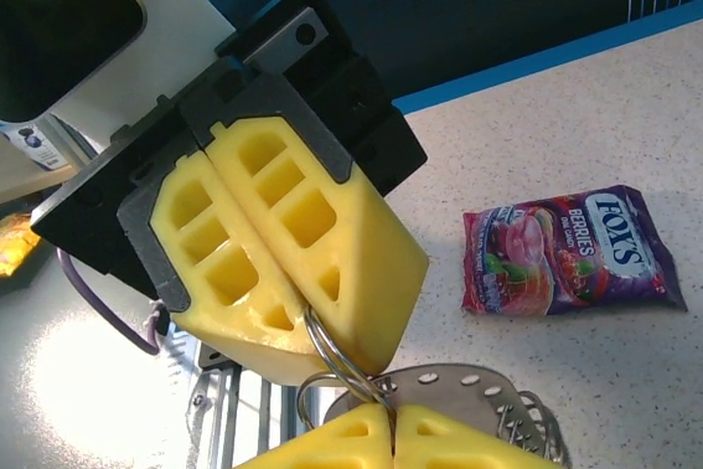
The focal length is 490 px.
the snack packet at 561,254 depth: 387 mm
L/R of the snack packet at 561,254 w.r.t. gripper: Right
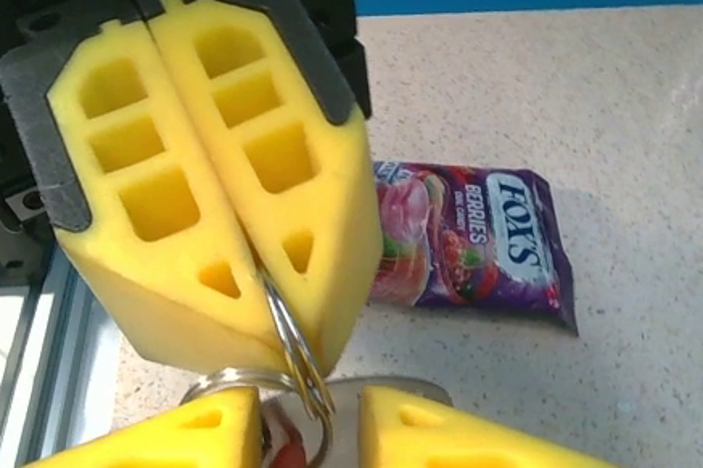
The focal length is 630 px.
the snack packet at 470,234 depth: 397 mm
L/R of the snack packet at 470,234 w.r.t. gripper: Right
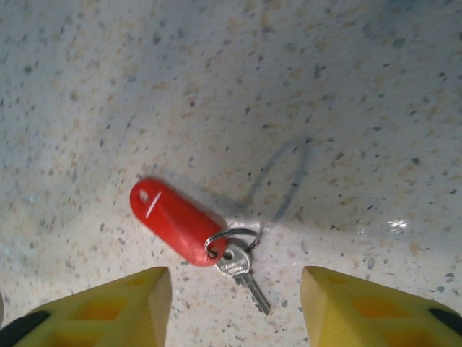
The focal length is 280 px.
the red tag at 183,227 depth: 119 mm
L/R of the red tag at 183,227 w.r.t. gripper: Left
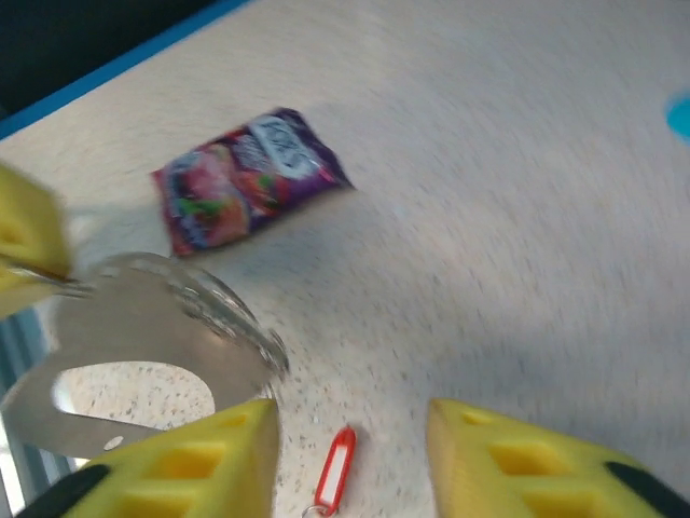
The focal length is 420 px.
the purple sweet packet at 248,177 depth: 361 mm
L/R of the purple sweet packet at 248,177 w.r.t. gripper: Left
